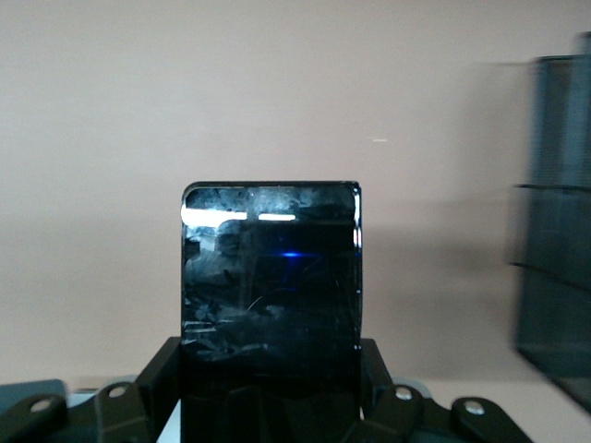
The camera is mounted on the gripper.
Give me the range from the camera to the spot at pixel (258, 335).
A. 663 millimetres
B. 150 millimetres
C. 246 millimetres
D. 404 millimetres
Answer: B.
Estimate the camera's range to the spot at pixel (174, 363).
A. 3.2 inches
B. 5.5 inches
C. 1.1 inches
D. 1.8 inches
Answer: B.
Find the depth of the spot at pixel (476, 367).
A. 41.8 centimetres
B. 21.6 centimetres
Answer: A.
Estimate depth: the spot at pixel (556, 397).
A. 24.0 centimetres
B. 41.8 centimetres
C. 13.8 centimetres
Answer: B.
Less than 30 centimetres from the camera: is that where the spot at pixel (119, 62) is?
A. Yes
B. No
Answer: B.
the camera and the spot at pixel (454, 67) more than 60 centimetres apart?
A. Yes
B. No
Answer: B.
